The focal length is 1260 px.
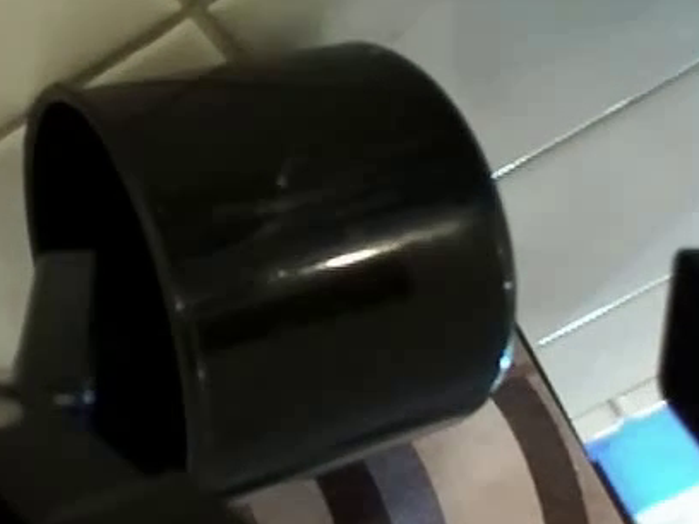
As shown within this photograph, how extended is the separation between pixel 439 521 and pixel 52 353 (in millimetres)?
179

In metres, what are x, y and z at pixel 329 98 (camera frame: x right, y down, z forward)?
(-0.003, -0.026, 0.199)

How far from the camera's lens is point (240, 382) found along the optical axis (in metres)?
0.184

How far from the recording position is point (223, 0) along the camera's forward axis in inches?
8.41

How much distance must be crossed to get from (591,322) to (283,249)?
0.776 ft

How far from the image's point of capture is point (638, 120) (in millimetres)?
310

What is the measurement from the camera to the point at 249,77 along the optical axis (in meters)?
0.201

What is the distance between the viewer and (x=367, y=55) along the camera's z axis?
0.692ft

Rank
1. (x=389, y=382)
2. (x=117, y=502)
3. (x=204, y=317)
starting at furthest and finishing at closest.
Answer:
(x=389, y=382) > (x=204, y=317) > (x=117, y=502)

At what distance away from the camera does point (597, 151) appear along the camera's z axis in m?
0.314

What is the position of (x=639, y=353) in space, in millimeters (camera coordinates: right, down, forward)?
(94, 29, 440)

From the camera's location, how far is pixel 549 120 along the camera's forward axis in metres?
0.292

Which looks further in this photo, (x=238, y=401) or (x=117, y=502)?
(x=238, y=401)

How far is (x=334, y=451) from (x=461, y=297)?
0.032 meters

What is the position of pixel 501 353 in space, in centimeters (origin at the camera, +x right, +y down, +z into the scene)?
(2.4, 1.5, 21.4)

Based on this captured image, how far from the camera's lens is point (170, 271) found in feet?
0.581

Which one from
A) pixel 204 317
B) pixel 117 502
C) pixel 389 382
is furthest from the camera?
pixel 389 382

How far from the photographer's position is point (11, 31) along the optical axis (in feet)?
0.650

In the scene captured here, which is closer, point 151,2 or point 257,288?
point 257,288

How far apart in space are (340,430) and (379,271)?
1.07 inches

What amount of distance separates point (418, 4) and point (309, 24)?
0.072 ft

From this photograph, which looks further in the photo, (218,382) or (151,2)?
(151,2)
